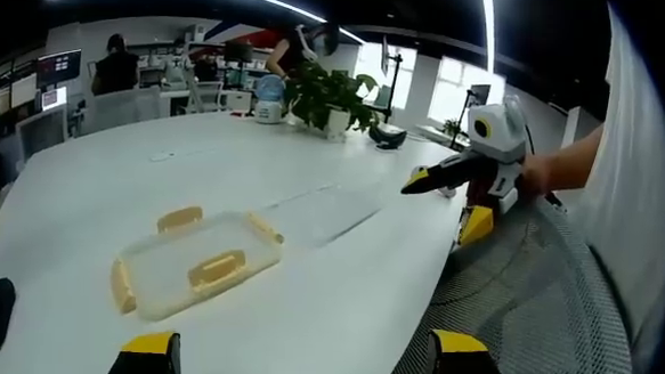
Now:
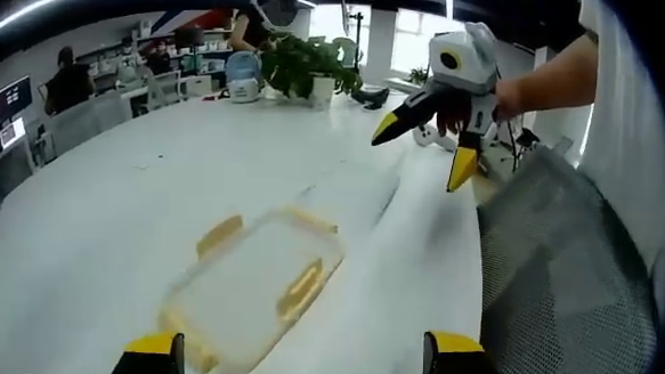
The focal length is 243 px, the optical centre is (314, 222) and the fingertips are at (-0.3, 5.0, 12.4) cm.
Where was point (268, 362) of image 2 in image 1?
[174, 319]
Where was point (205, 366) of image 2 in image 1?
[126, 306]
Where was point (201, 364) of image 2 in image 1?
[123, 303]
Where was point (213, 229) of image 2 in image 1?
[175, 212]
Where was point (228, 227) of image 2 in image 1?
[188, 214]
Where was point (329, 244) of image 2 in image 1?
[267, 249]
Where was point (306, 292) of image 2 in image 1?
[222, 275]
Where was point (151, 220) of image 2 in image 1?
[142, 200]
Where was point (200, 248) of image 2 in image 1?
[160, 224]
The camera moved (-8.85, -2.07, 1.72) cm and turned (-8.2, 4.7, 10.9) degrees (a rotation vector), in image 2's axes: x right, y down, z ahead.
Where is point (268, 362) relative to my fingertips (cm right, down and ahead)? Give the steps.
Match in image 1: (174, 319)
Lens distortion: too large to triangulate
Estimated depth ≈ 15.9 cm
Right of the camera ≈ -3.4 cm
Down from the camera ≈ 10.5 cm
From the fingertips = (right, down, depth) - fingertips = (-3.4, 10.5, 15.9) - (-0.3, 5.0, 12.4) = (-3.1, 5.5, 3.5) cm
Between the fingers? no
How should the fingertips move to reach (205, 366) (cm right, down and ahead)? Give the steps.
Match in image 1: (126, 306)
Lens distortion: too large to triangulate
Estimated depth ≈ 14.3 cm
Right of the camera ≈ -8.0 cm
Down from the camera ≈ 10.7 cm
From the fingertips = (right, down, depth) - fingertips = (-8.0, 10.7, 14.3) - (-0.3, 5.0, 12.4) = (-7.7, 5.7, 1.9) cm
Between the fingers? no
